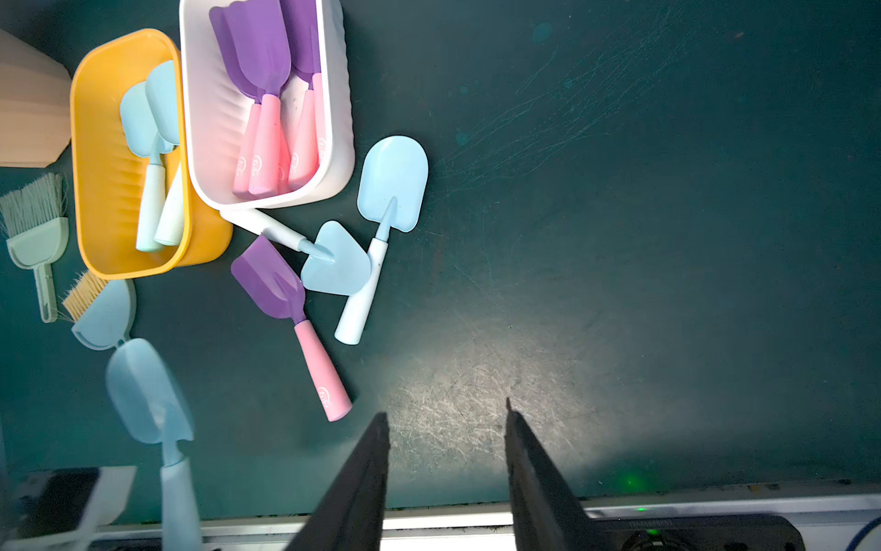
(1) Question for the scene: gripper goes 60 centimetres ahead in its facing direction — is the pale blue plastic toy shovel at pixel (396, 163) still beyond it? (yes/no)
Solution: No
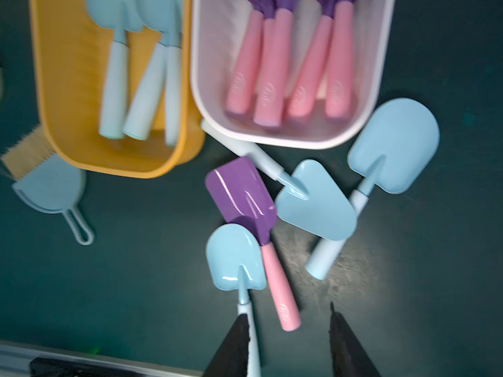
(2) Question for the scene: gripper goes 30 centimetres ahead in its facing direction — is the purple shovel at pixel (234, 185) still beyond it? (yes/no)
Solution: No
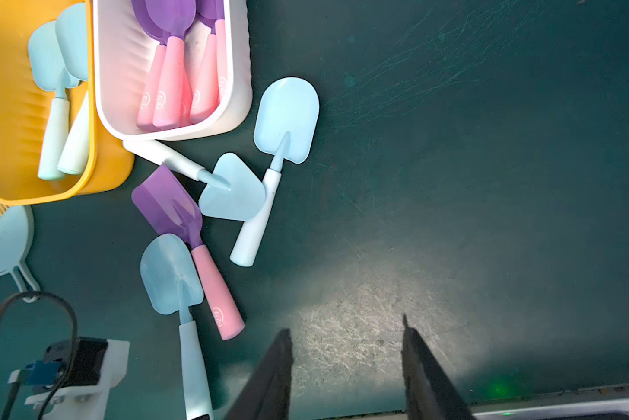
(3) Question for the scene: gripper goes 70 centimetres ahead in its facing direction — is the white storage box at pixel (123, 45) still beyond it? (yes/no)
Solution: No
